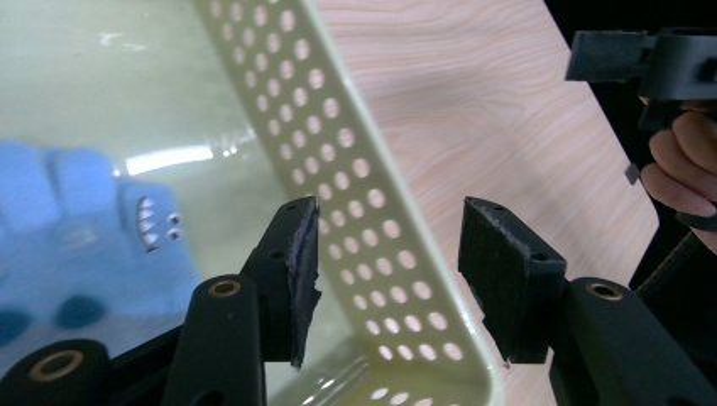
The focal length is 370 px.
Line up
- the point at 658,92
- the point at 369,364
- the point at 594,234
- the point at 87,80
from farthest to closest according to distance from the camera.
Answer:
1. the point at 594,234
2. the point at 369,364
3. the point at 87,80
4. the point at 658,92

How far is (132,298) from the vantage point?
5.47 inches

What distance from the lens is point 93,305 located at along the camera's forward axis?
0.431ft

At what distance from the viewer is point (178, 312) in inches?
5.74

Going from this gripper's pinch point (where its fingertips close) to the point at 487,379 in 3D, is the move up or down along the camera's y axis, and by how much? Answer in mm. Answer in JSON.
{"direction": "down", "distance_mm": 66}

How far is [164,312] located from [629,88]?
2.170 feet

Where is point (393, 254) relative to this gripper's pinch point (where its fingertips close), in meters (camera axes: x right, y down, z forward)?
(0.006, 0.016, 0.054)

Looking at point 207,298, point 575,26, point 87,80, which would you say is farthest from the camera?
point 575,26

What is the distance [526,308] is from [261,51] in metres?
0.176

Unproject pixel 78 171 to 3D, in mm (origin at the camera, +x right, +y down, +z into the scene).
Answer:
(-114, -13, 148)

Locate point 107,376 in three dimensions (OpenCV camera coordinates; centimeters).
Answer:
(-3.7, 2.5, 5.3)

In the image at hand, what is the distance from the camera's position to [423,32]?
13.63 inches

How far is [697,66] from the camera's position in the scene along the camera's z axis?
0.470 ft

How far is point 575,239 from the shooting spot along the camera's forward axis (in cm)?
38.6

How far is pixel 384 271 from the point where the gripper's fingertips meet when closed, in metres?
0.066

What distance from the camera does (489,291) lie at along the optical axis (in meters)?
0.079

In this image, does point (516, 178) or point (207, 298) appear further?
point (516, 178)

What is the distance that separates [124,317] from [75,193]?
5.3cm

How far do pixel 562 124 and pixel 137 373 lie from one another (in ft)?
1.653

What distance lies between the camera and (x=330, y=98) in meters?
0.164

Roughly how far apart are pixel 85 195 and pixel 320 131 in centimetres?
10.1

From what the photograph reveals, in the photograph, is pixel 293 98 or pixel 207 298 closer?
pixel 207 298

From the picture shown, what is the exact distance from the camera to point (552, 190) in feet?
1.278

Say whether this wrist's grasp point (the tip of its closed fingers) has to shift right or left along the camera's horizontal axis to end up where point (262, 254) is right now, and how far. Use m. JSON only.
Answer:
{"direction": "left", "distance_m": 0.029}

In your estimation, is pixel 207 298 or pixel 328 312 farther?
pixel 328 312

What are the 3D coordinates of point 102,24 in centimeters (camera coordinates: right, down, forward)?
(-13.2, -9.2, 18.7)

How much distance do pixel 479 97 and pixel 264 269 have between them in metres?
0.346
